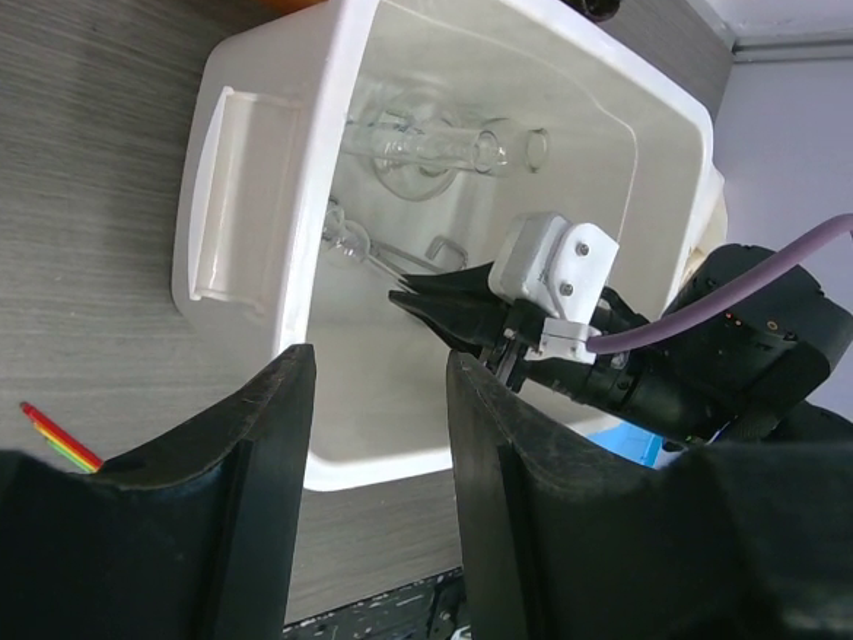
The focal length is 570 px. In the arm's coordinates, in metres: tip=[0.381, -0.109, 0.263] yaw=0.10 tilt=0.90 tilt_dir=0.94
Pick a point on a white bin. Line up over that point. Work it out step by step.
White bin: pixel (426, 12)
Going straight down, the gripper lands at: (212, 282)
Error right in the picture ≈ 0.109 m
Error up in the picture ≈ 0.113 m
Picture right, in the arm's axes = (cos(yaw), sin(yaw)) = (cos(0.10), sin(0.10)) = (0.995, 0.100)
Picture up, in the arm's axes = (-sin(yaw), cos(yaw)) = (-0.100, 0.995)
Move = error right × picture right + error up × picture up = 0.109 × (0.995, 0.100) + 0.113 × (-0.100, 0.995) = (0.097, 0.123) m
Goal = tip + move = (0.381, -0.109) + (0.097, 0.123) = (0.478, 0.014) m
Length of the move = √(0.097² + 0.123²) = 0.157 m
Lined up already (within 0.02 m)? 0.157 ≥ 0.02, so no
